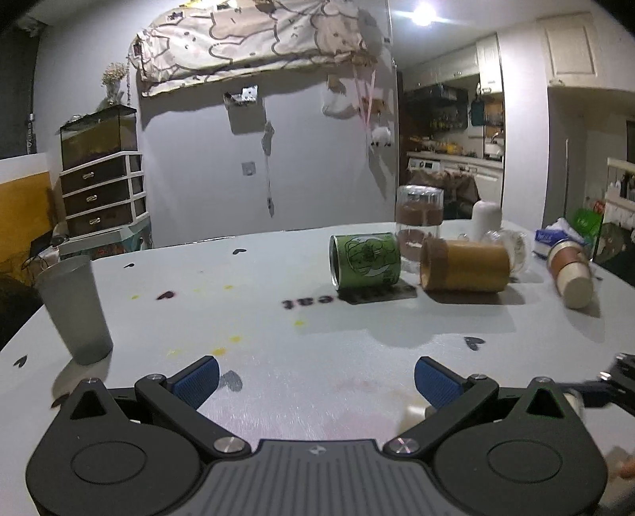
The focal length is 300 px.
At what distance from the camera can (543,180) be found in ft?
4.431

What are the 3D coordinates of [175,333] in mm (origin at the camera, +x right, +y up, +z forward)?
(-169, -52, 323)

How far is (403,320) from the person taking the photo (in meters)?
0.332

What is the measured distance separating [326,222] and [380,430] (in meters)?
1.171

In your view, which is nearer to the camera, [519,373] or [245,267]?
[519,373]

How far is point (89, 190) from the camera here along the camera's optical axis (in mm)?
826

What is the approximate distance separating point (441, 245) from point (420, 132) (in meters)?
3.453

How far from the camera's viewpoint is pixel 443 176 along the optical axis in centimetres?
124.9

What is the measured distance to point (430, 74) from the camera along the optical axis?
2263 mm

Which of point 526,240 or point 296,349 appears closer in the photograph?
point 296,349

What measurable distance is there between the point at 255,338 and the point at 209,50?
3.951ft

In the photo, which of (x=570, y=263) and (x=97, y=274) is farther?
(x=97, y=274)

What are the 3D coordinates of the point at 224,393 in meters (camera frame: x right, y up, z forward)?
(-0.081, -0.090, 0.240)

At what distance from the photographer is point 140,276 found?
1.602ft

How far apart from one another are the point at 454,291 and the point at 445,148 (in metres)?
2.841

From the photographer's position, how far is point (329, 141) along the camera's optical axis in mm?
1146

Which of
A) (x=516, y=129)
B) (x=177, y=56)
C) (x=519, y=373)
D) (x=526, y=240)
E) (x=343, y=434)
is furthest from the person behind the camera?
(x=516, y=129)

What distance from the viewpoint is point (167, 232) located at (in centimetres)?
117.7

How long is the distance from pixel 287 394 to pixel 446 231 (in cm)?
55.1

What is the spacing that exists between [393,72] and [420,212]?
42.65 inches

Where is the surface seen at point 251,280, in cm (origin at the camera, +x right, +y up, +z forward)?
(-10.0, 1.4, 44.7)

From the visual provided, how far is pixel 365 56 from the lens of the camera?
3.121 ft

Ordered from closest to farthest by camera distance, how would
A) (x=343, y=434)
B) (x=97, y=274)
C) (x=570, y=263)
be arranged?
(x=343, y=434) < (x=570, y=263) < (x=97, y=274)
